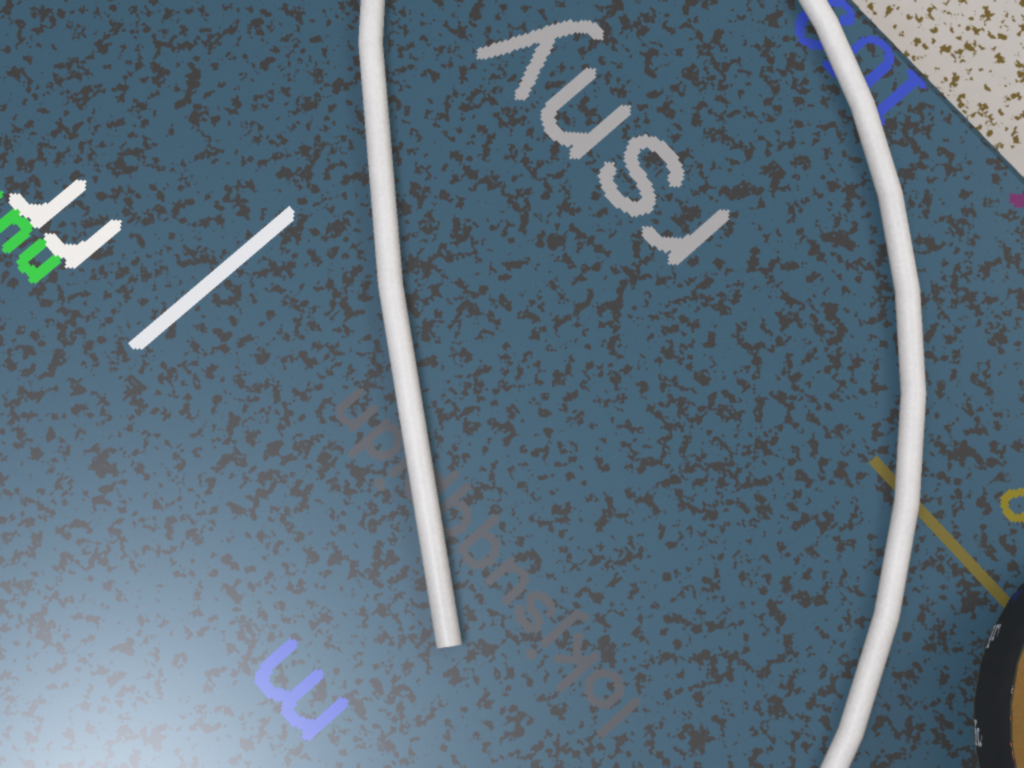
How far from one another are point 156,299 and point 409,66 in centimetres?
7.3

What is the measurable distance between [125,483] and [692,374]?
11.8 centimetres

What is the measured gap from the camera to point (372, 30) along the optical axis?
371mm

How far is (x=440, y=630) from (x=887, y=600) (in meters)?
0.089

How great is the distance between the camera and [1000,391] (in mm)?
364

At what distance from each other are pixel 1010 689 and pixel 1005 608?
2.9cm

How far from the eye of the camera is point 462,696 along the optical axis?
35.3 cm

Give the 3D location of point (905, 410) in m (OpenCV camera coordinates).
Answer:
(0.080, 0.005, 0.359)

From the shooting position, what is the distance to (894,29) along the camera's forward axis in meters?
1.330

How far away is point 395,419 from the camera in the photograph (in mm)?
363

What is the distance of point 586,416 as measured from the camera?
1.190 feet

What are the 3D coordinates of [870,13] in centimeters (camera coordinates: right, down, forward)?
(27.1, -28.0, 133.2)

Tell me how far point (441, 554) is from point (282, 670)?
4.0cm

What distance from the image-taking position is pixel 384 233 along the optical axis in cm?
36.4

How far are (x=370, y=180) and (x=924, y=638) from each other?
0.482ft

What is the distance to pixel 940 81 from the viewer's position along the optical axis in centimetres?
132.3

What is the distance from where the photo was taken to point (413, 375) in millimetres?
359

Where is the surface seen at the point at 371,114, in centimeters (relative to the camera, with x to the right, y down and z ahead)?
(-2.9, -5.6, 36.8)
